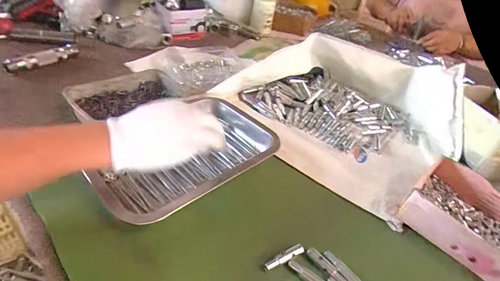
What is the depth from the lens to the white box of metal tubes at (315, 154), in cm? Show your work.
Edges: (208, 91), (462, 148)
Physical span across the view: about 49.5 cm
Span in the image = sqrt((462 - 208)^2 + (148 - 91)^2) = 260 px
Focal length: about 300 px
Distance = focal length * physical span / span in the image = 300 * 49.5 / 260 = 57.1 cm
